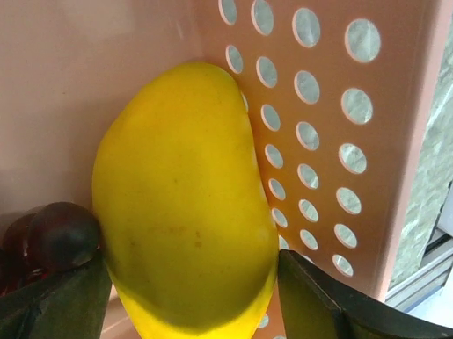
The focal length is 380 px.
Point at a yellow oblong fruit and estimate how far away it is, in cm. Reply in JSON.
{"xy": [179, 201], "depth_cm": 11.2}
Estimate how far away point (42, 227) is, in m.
0.109
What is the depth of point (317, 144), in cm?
10.8
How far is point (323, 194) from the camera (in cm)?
11.6
